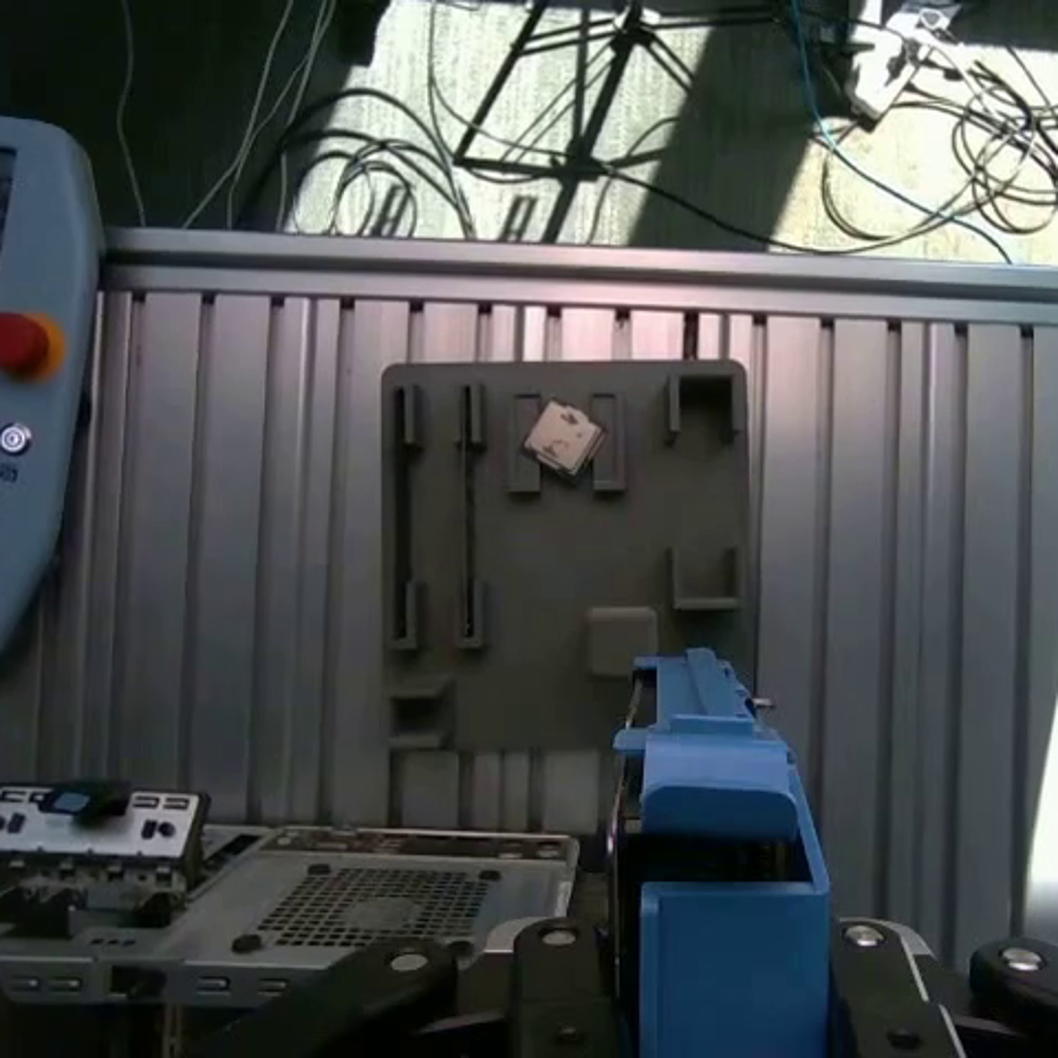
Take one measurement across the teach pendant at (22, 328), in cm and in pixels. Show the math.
Physical size ~ 26.9 cm
Edges: (22, 120), (22, 618)
Size in the image = 618 - 120 = 498 px
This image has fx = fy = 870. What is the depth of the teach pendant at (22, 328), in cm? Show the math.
Distance = focal length * physical size / size in the image = 870 * 26.9 / 498 = 47.0 cm
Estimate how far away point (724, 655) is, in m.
0.49
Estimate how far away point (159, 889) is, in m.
0.37
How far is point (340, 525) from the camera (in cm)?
49.7
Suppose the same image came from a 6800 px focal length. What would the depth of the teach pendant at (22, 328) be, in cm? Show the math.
Distance = focal length * physical size / size in the image = 6800 * 26.9 / 498 = 367.3 cm
